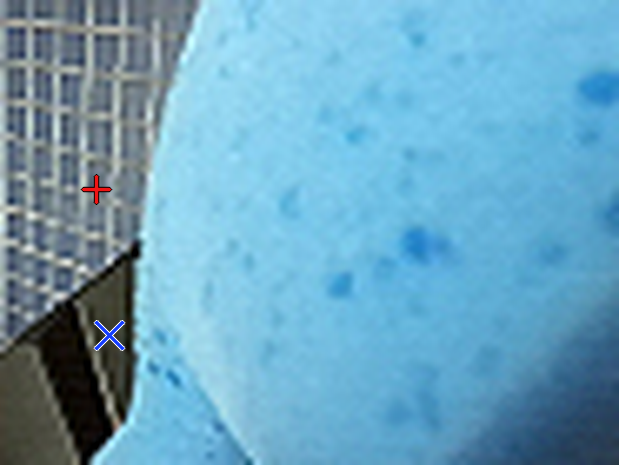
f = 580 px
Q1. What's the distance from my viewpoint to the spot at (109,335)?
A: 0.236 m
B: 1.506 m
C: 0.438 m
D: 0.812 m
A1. C

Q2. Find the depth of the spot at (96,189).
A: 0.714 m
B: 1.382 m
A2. A

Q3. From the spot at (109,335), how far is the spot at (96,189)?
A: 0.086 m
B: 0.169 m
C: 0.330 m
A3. C

